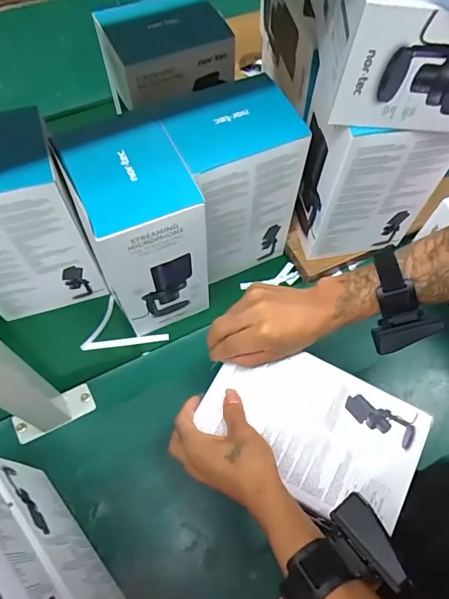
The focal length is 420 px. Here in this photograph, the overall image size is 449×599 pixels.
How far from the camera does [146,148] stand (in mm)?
472

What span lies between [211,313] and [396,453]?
32.6cm

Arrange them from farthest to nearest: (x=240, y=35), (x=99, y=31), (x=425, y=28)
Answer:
(x=240, y=35), (x=99, y=31), (x=425, y=28)

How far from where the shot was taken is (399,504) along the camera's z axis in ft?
1.317

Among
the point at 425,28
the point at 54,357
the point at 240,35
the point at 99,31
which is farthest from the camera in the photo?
the point at 240,35

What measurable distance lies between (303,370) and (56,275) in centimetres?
34.2

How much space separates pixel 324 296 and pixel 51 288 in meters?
0.369

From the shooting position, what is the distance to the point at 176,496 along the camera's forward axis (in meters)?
0.501

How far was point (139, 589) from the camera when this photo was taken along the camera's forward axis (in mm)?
458

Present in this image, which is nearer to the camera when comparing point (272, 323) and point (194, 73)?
point (272, 323)

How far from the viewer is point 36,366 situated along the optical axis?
0.683m

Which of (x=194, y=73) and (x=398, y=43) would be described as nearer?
(x=398, y=43)

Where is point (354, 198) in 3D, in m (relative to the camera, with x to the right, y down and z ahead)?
(0.162, -0.123, 0.531)

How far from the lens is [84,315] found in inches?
26.74

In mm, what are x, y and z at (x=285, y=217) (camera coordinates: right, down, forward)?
(87, -112, 605)

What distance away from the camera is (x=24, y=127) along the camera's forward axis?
484 mm

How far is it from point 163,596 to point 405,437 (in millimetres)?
326

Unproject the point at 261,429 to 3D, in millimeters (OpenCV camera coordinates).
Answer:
(39, 139, 437)

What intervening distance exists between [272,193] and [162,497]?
1.314 feet

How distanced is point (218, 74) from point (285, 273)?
0.945 feet

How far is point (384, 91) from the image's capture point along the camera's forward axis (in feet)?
1.338

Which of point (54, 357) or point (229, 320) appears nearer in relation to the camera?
point (229, 320)

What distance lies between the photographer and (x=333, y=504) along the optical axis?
40.0 centimetres
